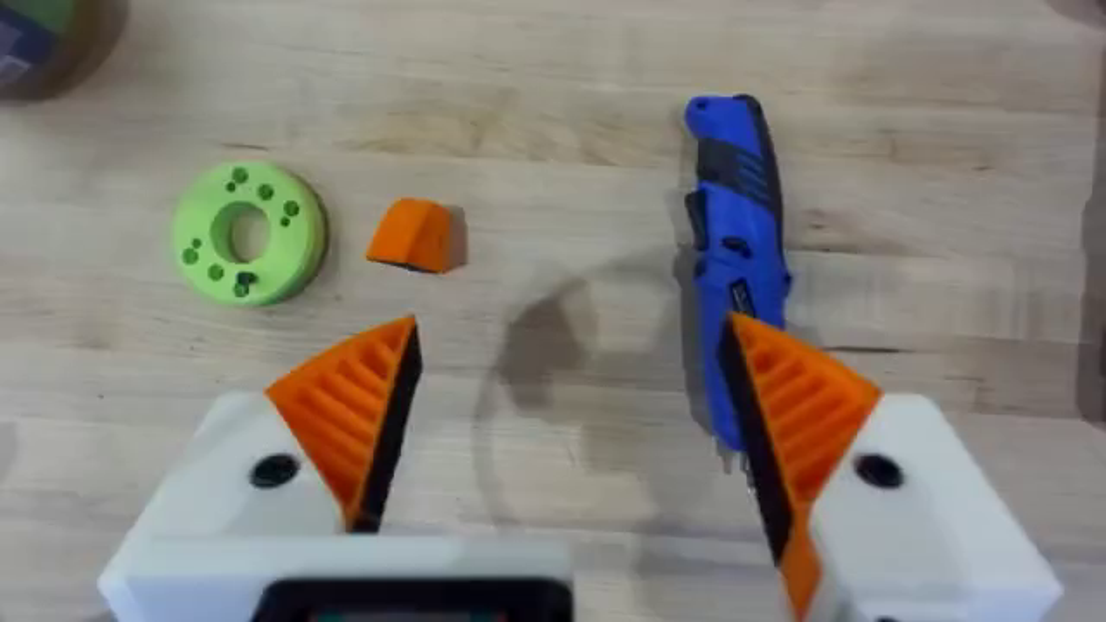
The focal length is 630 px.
Query: Would a ruler show the light green round disc as wider than 0.042 m? Return a boolean.
Result: True
